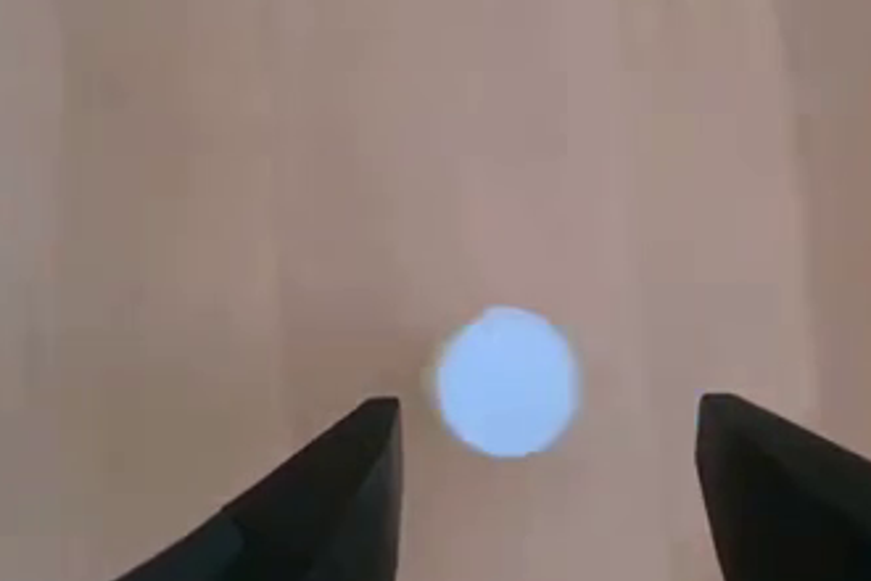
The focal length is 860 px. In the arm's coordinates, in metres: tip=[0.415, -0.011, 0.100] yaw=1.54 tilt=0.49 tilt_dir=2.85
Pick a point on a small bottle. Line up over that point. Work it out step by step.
Small bottle: at (505, 384)
Where the gripper would land: (506, 418)
Error right in the image: about 0.000 m
Error up in the image: about 0.006 m
Image right, in the arm's axes = (cos(yaw), sin(yaw)) = (cos(1.54), sin(1.54)) = (0.031, 1.000)
Image up, in the arm's axes = (-sin(yaw), cos(yaw)) = (-1.000, 0.031)
Move = error right * image right + error up * image up = 0.000 * (0.031, 1.000) + 0.006 * (-1.000, 0.031) = (-0.006, 0.000) m
Goal = tip + move = (0.415, -0.011) + (-0.006, 0.000) = (0.409, -0.011) m
Length of the move = sqrt((-0.006)^2 + 0.000^2) = 0.006 m
Lined up already (within 0.02 m)? 0.006 < 0.02, so yes
